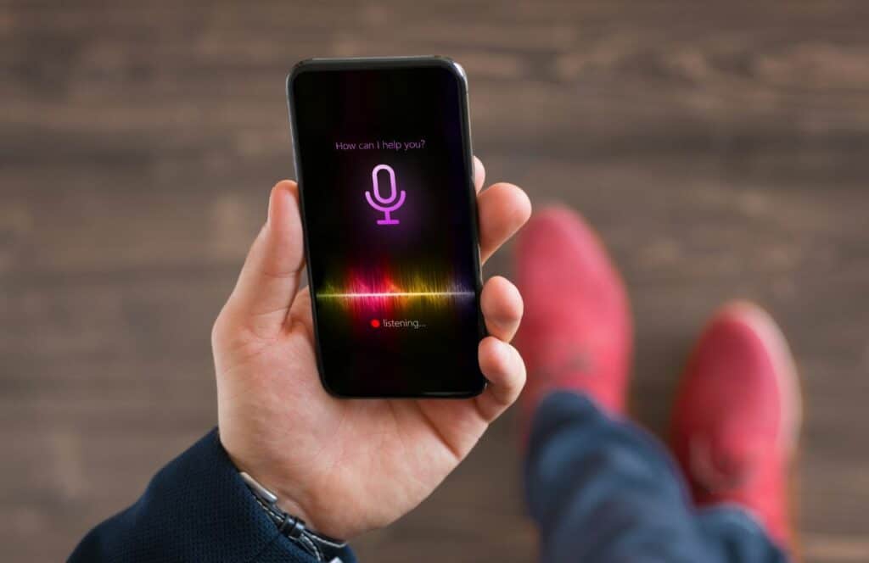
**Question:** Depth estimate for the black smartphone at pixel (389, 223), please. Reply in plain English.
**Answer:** The camera is 20.8 inches from the black smartphone at pixel (389, 223).

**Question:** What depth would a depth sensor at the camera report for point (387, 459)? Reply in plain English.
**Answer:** 21.4 inches from the camera.

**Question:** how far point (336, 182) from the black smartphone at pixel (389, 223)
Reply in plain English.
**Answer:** It's about 1.1 inches.

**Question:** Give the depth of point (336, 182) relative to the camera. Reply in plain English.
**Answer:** About 20.6 inches.

